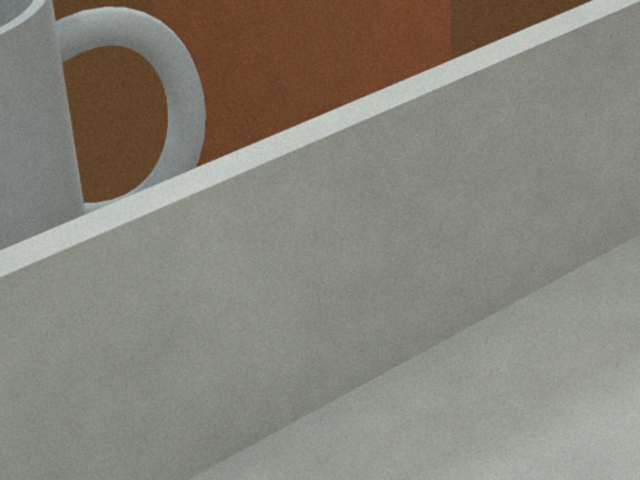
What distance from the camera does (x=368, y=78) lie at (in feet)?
4.58

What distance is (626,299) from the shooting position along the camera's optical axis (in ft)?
1.40

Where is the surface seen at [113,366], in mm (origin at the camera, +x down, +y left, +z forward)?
(27, 44, 344)

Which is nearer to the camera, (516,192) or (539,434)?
(539,434)

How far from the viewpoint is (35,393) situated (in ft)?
1.09

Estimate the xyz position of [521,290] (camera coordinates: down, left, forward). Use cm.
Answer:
(1.3, -5.3, 42.7)

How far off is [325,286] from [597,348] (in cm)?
7.7

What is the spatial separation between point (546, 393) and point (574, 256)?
5.7 centimetres

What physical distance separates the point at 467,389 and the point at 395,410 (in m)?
0.02

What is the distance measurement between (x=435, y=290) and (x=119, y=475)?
0.313 ft

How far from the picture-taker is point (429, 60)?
1418 millimetres

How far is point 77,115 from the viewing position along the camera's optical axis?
2.51 metres

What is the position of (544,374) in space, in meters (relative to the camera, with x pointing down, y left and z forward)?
(0.033, -0.056, 0.399)

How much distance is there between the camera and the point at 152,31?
1.354 ft

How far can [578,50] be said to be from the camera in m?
0.41

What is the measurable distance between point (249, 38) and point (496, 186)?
1.23 metres

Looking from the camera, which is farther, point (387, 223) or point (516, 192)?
point (516, 192)

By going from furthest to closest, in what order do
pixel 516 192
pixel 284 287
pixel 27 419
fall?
1. pixel 516 192
2. pixel 284 287
3. pixel 27 419

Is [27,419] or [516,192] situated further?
[516,192]

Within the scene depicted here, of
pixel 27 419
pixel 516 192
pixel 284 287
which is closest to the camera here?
pixel 27 419

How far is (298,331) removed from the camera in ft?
1.24

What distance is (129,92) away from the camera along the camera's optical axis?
8.445 ft

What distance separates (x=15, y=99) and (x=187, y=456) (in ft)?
0.31
